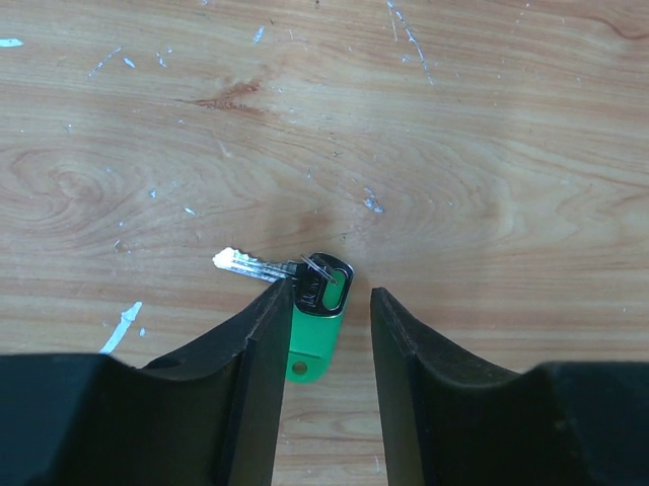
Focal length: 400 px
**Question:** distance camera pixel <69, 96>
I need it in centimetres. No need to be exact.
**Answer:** Roughly 14 centimetres.

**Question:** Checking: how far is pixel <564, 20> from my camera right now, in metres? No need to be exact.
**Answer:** Estimated at 0.16 metres.

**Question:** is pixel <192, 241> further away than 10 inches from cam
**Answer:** no

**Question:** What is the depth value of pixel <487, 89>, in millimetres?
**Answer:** It's about 155 millimetres away.

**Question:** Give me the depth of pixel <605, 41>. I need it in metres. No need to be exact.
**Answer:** I'd say 0.16 metres.

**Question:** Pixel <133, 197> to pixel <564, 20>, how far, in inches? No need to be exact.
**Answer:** Roughly 7 inches in a straight line.

